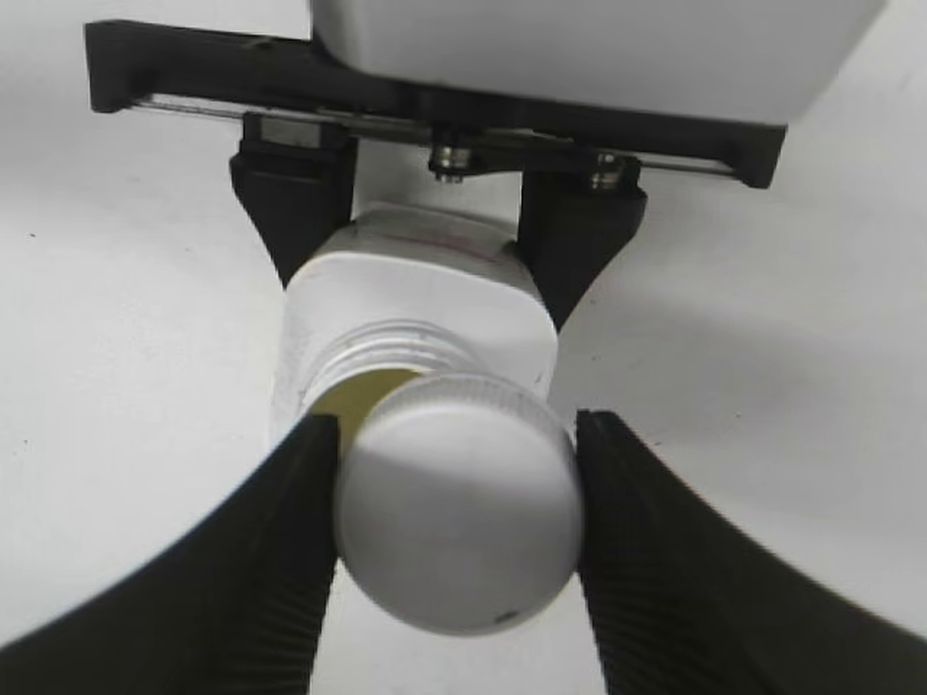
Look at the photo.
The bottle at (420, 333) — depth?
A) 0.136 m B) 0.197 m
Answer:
A
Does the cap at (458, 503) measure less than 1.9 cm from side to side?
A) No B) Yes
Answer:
A
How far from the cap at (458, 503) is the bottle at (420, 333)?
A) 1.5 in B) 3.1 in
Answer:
A
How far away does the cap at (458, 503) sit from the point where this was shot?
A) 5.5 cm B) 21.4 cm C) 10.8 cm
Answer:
C
